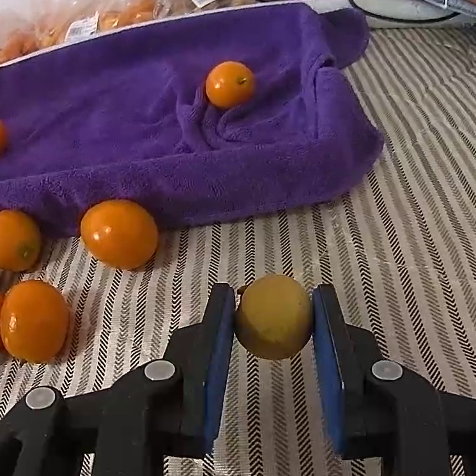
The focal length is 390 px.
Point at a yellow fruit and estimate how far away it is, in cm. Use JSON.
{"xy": [273, 313], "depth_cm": 10.6}
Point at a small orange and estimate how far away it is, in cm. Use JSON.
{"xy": [117, 229], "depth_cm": 16.0}
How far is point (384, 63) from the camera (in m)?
0.29
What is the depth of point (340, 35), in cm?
29.7
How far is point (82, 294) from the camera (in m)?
0.17
